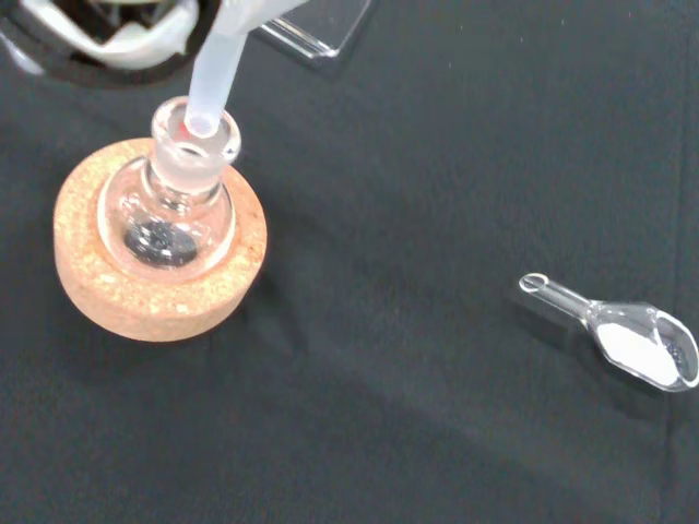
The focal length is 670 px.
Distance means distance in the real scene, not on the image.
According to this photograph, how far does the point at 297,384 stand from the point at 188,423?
0.05 m

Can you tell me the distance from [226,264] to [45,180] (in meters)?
0.09

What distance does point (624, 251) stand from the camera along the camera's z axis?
0.39 meters

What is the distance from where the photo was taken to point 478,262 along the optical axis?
34.8cm

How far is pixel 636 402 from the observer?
34.6 centimetres

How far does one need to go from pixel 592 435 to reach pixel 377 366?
115mm

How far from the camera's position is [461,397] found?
12.16 inches

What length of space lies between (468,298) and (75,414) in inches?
7.33

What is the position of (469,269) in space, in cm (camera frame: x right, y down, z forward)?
(6.0, 0.3, 34.4)

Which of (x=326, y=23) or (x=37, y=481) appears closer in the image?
(x=37, y=481)

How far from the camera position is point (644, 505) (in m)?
0.32

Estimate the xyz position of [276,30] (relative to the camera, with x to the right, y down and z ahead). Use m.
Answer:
(-0.041, -0.128, 0.366)

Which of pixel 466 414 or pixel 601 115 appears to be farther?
pixel 601 115

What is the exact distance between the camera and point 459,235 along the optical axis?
0.35 metres

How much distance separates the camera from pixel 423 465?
28.7 centimetres

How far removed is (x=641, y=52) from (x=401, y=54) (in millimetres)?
209

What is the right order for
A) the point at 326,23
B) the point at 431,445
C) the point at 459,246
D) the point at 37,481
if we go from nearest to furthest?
1. the point at 37,481
2. the point at 431,445
3. the point at 459,246
4. the point at 326,23

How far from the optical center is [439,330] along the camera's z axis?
32.0 cm

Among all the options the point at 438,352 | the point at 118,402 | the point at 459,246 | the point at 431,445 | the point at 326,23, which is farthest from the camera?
the point at 326,23

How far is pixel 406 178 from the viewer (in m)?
0.35

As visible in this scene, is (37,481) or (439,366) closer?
(37,481)

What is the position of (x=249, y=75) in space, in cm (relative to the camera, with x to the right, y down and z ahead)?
(-5.3, -9.7, 34.5)

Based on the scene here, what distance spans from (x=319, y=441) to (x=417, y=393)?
0.173ft
